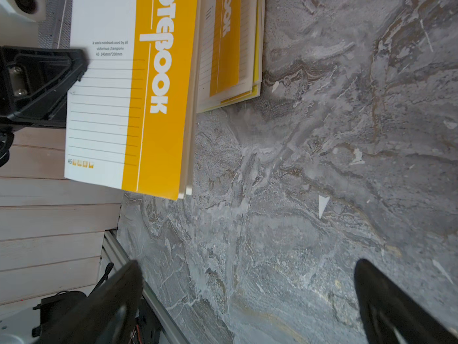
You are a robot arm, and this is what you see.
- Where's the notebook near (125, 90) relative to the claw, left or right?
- The notebook near (125, 90)? left.
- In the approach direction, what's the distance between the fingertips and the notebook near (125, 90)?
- The notebook near (125, 90): 13.3 cm.
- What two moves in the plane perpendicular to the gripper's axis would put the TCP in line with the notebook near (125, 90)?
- You'd move 11.3 cm left and 4.4 cm up.
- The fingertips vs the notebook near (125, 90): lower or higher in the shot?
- The fingertips are lower in the shot.
